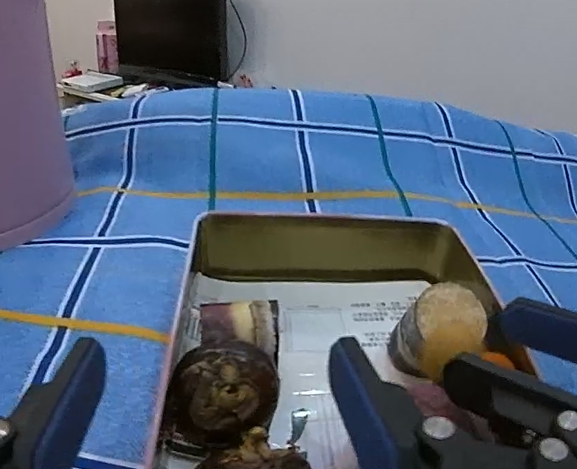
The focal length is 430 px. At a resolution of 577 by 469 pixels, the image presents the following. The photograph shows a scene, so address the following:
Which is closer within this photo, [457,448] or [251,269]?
[457,448]

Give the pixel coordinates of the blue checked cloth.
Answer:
[296, 152]

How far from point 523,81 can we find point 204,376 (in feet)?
4.499

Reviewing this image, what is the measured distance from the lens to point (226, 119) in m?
0.368

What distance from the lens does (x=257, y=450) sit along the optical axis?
0.121 metres

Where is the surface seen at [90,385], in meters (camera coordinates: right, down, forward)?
(-0.050, 0.040, 0.096)

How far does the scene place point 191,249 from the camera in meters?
0.195

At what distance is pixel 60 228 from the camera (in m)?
0.276

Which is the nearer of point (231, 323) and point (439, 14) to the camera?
point (231, 323)

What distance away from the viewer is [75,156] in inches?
13.99

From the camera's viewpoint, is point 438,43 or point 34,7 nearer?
point 34,7

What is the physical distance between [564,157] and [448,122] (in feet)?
0.510

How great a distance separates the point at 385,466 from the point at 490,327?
0.417ft

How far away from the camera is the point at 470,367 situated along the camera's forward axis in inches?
4.73

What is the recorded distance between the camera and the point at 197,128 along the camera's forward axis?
0.360 metres

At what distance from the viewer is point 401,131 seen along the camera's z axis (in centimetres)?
39.1

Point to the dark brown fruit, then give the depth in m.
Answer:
(224, 396), 0.139 m

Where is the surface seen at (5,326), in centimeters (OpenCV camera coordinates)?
(-15.0, 5.1, 18.7)

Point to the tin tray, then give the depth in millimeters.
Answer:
(338, 242), 242 millimeters

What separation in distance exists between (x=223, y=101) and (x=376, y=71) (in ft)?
3.945
